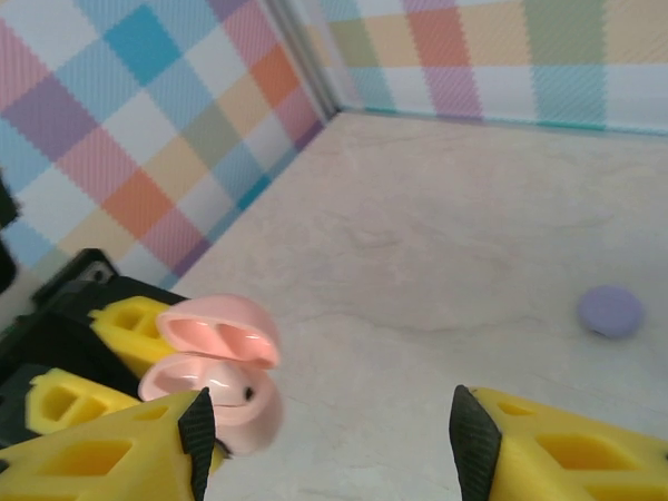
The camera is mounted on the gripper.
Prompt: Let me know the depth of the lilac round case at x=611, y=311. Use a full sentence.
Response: From the viewpoint of this photo, the lilac round case at x=611, y=311 is 39.4 cm away.

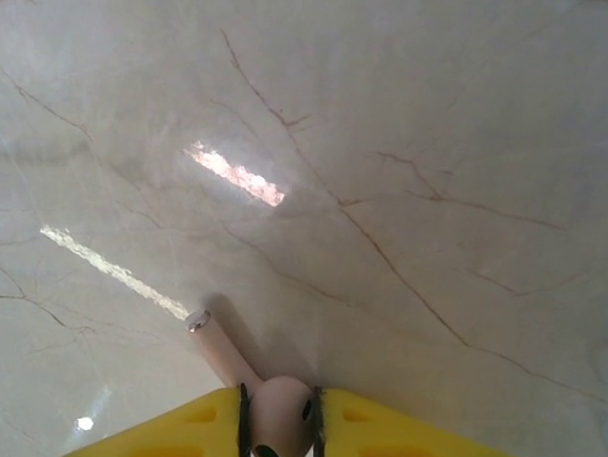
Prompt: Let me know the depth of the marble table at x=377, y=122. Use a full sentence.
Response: From the viewpoint of this photo, the marble table at x=377, y=122 is 6.8 cm away.

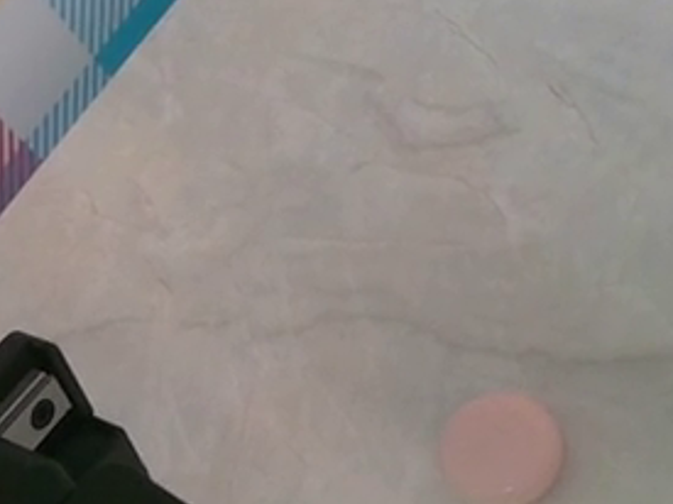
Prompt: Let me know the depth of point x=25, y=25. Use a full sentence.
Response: From the viewpoint of this photo, point x=25, y=25 is 71.5 cm away.

